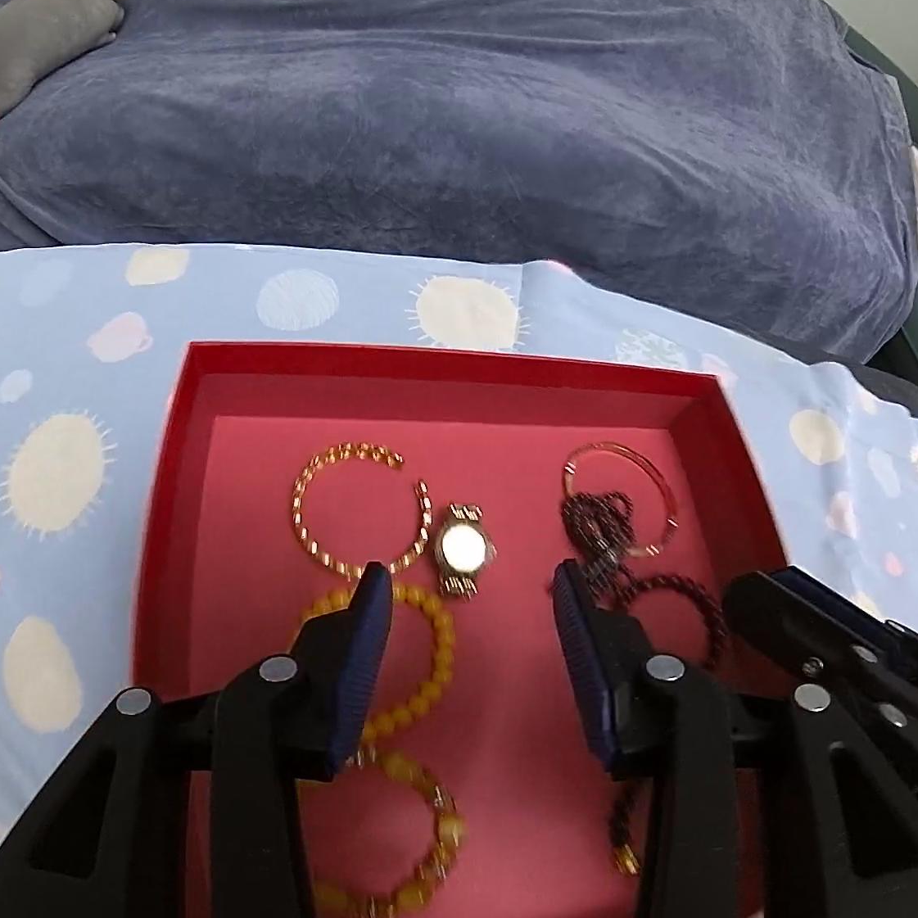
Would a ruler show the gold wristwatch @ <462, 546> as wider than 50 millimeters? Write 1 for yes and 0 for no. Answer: 0
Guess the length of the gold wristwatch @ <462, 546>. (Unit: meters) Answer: Approx. 0.04 meters.
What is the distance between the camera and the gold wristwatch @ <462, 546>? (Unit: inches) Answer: Approx. 7 inches.
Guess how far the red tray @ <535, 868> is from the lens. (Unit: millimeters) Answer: Approx. 138 millimeters.
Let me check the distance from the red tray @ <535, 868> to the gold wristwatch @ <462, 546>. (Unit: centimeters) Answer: Approx. 13 centimeters.
